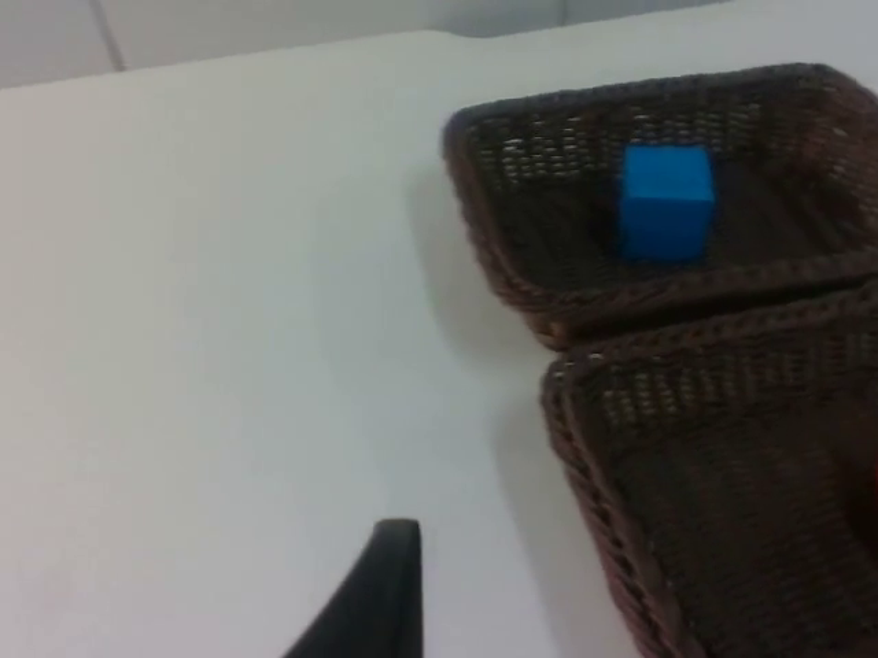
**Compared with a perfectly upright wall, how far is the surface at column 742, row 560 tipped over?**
90 degrees

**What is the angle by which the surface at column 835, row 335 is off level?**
75 degrees

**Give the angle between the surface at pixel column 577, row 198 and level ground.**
2 degrees

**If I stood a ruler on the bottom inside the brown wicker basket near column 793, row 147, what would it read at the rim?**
5.5 centimetres

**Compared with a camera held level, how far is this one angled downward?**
48 degrees

